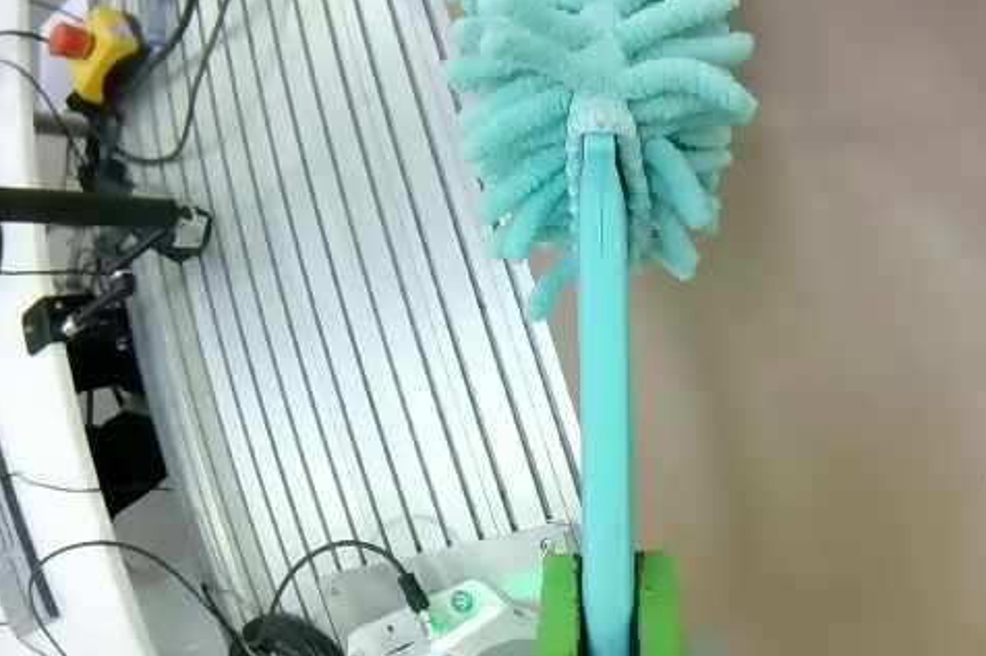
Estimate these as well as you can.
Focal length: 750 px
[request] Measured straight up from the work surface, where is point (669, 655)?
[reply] 22.7 cm
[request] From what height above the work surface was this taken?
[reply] 33.1 cm
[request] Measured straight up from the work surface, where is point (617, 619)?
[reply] 21.9 cm
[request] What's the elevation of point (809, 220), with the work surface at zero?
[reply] 0.0 cm
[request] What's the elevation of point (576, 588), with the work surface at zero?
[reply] 21.7 cm
